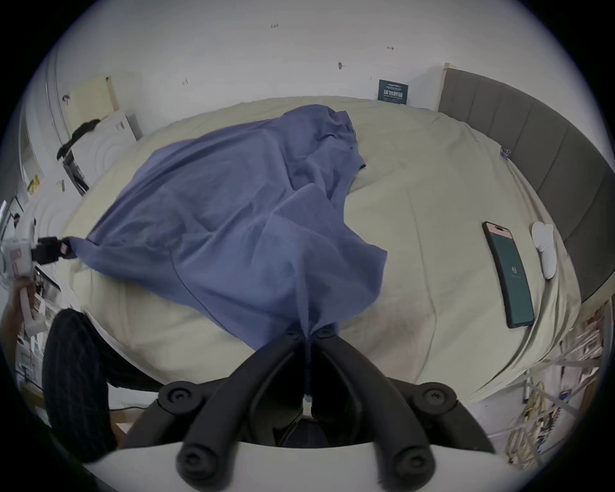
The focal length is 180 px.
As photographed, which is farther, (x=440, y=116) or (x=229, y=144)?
(x=440, y=116)

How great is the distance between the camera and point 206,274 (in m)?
0.163

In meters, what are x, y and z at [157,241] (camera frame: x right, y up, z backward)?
(-0.202, 0.006, -0.190)

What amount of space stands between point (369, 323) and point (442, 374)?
0.295 ft

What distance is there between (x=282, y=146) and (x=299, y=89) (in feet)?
2.796

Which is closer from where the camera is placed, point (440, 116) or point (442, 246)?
point (442, 246)

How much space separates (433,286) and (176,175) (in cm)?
46.6

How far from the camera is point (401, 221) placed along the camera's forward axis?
19.9 cm

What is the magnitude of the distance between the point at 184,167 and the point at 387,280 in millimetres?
425

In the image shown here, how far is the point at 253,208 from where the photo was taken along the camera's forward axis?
213 mm

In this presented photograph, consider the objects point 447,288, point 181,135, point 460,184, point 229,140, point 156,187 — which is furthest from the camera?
point 181,135

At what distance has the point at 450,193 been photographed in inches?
8.96

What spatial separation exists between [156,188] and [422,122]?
0.765 metres

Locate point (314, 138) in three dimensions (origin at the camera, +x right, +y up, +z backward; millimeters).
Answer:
(13, 205, -308)

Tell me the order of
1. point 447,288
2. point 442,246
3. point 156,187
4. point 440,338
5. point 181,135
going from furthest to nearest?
point 181,135, point 156,187, point 442,246, point 447,288, point 440,338

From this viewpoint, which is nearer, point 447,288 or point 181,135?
point 447,288

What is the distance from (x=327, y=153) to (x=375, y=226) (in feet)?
0.487

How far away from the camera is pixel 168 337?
0.442ft

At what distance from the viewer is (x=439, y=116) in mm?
517

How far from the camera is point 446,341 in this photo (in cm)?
11.9

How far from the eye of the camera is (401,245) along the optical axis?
0.180 m

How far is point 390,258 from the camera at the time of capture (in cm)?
17.3

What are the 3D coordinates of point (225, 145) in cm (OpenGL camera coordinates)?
(-18.2, 22.3, -33.6)
